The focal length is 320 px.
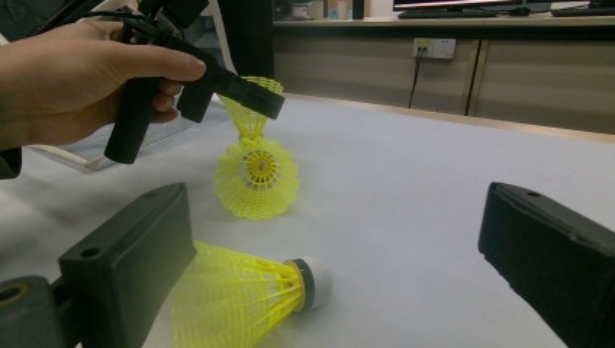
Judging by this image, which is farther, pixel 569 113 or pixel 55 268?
pixel 569 113

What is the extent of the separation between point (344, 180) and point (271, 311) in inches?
6.75

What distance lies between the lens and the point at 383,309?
0.170m

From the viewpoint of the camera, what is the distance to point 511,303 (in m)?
0.168

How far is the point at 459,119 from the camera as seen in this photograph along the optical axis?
1.575 feet

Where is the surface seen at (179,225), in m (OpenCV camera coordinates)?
(-0.034, 0.014, 0.084)

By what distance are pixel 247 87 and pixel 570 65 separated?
1.518 m

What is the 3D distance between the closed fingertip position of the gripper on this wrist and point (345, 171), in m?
0.201

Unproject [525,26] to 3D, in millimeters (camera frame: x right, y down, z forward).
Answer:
(888, -597, 1270)

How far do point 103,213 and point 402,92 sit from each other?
63.94 inches

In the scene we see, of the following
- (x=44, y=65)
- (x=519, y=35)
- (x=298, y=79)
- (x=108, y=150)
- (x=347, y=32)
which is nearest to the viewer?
(x=44, y=65)

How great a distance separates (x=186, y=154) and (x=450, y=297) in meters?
0.303

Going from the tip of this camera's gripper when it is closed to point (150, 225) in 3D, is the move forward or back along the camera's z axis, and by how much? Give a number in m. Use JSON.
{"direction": "back", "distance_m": 0.042}

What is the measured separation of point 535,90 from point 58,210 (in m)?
1.649

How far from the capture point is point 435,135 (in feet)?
1.255

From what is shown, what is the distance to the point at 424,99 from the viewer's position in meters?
1.617

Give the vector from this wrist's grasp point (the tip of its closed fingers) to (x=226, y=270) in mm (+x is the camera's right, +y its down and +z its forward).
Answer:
(-42, 34, 19)

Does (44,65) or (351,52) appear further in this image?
(351,52)

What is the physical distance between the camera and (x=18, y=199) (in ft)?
0.946

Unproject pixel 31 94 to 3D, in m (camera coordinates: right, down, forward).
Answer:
(-0.171, -0.049, 0.194)

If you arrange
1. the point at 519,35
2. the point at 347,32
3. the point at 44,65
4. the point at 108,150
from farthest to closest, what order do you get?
the point at 347,32
the point at 519,35
the point at 108,150
the point at 44,65

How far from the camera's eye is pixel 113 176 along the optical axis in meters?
0.322

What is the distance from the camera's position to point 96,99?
21.3 cm

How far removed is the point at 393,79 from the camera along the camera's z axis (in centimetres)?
166.2

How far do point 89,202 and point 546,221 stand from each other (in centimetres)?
32.4

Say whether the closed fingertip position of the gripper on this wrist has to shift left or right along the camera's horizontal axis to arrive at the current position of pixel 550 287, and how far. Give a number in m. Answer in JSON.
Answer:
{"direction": "right", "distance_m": 0.042}

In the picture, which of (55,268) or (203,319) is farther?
(55,268)
